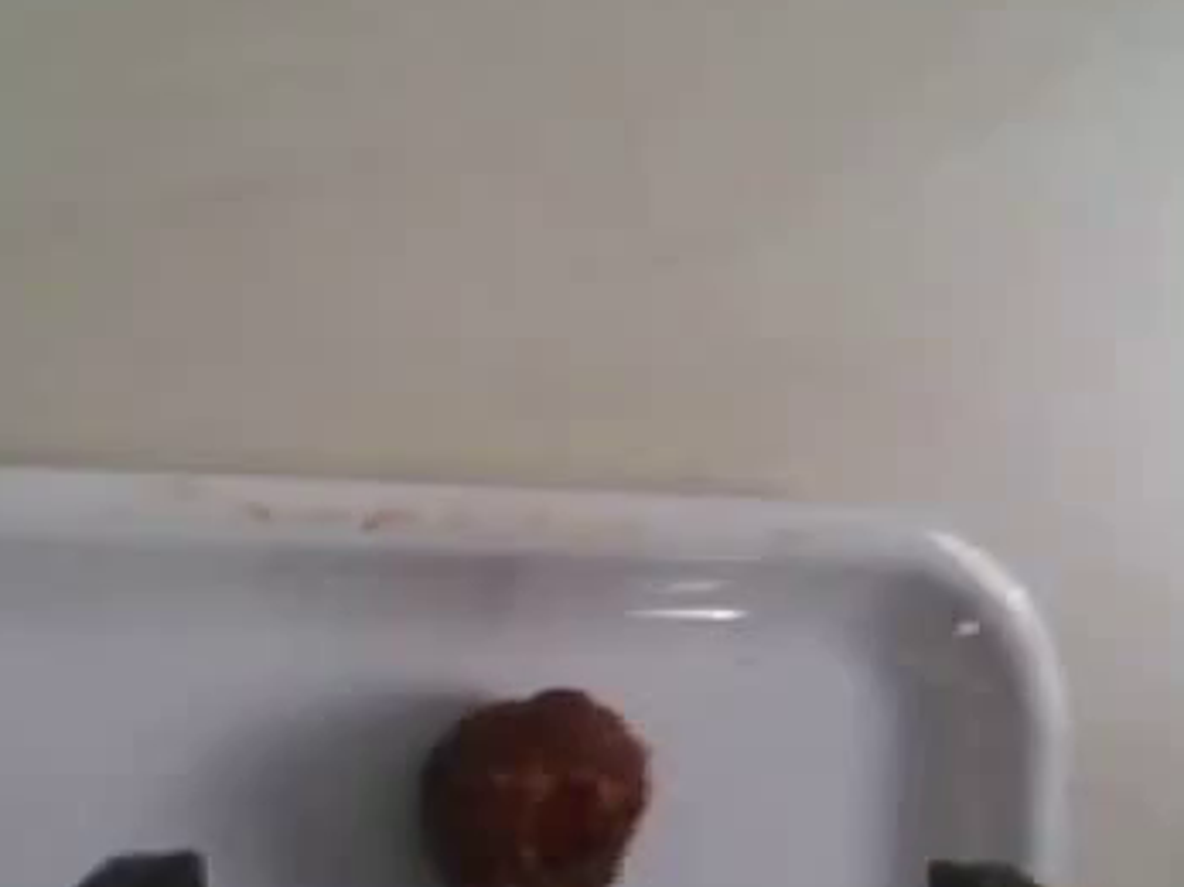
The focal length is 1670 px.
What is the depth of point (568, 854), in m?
0.174
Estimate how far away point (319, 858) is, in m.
0.183
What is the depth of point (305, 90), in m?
0.176
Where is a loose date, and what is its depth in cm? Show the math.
Position in the image: (540, 810)
Endpoints: (424, 815), (643, 815)
Size in the image = 643 − 424 = 219 px
Real size ≈ 2.3 cm
Distance = focal length × real size ÷ size in the image = 1670 × 2.3 ÷ 219 = 17.5 cm
